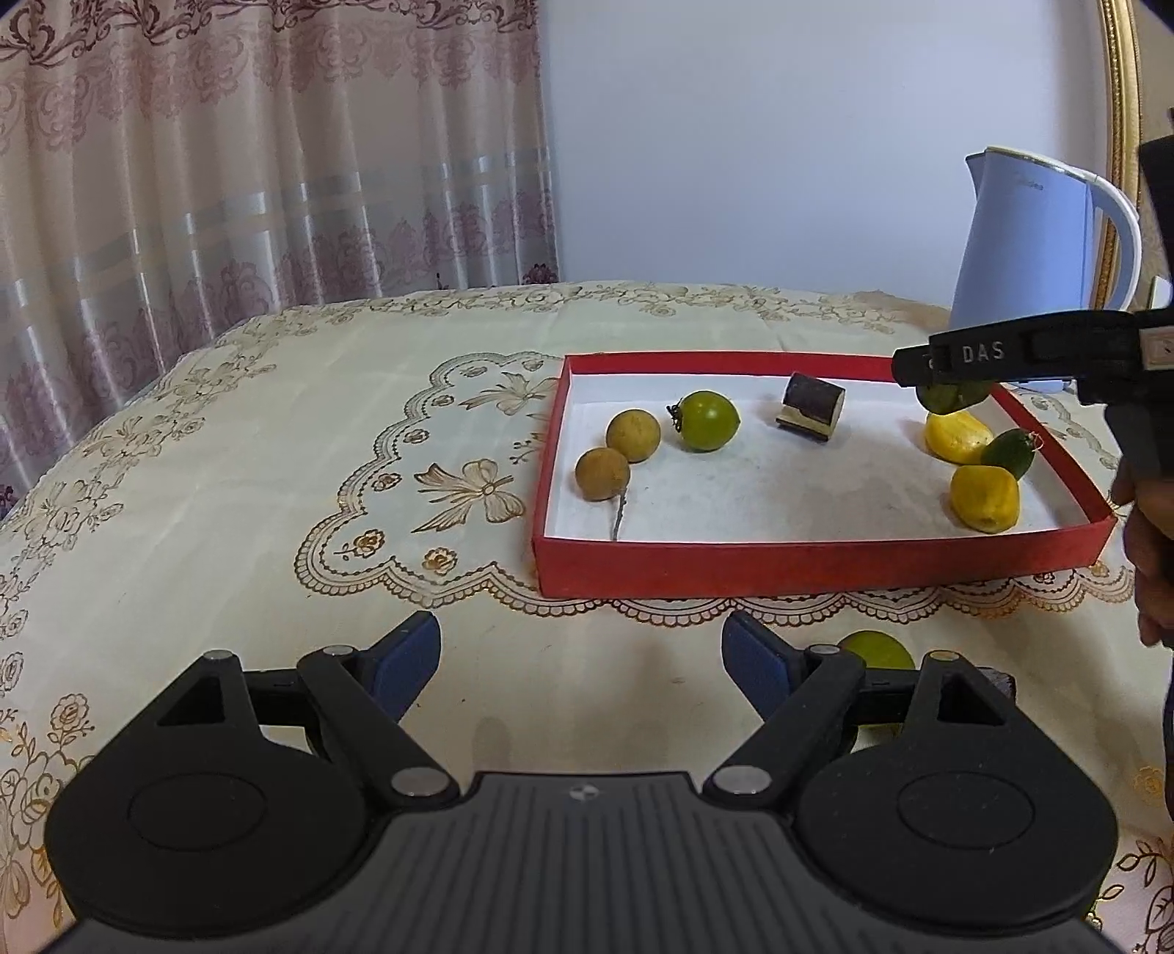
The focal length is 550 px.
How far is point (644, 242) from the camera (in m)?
1.22
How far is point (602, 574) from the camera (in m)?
0.22
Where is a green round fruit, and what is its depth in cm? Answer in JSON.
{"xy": [706, 419], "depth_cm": 29.8}
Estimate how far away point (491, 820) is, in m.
0.05
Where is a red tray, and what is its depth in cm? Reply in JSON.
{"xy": [711, 525], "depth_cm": 26.2}
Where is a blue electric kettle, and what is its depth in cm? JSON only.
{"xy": [1029, 260], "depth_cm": 35.1}
